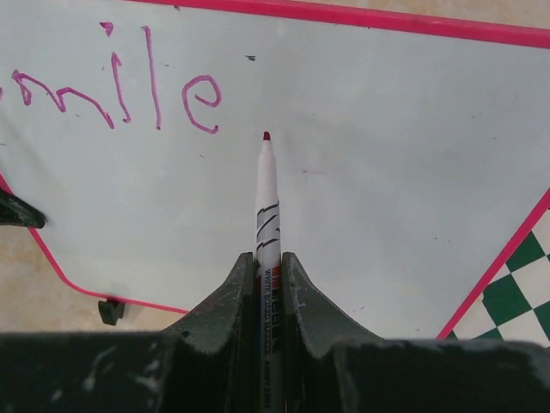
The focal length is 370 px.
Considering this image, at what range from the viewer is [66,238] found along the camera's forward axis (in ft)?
1.012

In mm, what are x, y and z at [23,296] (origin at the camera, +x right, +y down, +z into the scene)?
(-266, 95, 393)

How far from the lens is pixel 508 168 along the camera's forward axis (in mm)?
192

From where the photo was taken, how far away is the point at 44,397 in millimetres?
31

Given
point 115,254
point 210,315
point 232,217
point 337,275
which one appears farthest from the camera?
point 115,254

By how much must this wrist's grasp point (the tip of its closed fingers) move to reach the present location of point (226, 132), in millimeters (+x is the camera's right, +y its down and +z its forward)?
(-26, -63, 60)

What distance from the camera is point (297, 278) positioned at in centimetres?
10.8

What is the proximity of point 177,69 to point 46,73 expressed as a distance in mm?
74

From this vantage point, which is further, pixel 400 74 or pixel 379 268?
pixel 379 268

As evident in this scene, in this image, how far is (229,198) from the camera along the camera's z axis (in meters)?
0.243

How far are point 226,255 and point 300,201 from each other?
82mm

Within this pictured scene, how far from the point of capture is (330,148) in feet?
0.689

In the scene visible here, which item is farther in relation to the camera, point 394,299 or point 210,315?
point 394,299

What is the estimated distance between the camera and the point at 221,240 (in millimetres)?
275

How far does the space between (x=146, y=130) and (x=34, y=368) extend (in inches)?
7.87

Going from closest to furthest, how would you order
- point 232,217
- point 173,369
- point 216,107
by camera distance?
1. point 173,369
2. point 216,107
3. point 232,217

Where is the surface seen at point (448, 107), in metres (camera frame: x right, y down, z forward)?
(0.083, -0.047, 0.175)

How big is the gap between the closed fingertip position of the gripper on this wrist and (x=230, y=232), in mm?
122

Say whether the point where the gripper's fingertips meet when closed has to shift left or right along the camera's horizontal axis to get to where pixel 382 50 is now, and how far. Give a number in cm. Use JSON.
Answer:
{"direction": "right", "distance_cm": 4.9}

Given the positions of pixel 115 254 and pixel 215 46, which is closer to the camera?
pixel 215 46

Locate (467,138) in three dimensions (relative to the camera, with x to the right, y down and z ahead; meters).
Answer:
(0.097, -0.034, 0.185)

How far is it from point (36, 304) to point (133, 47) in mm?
332

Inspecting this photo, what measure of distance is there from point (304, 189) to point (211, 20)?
4.28 inches

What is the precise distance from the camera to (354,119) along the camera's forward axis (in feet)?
0.635

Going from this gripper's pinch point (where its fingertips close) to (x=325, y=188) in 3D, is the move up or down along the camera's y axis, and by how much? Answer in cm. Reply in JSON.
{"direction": "up", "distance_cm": 3.3}

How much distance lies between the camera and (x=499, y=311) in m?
0.343

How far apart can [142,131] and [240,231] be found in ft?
0.307
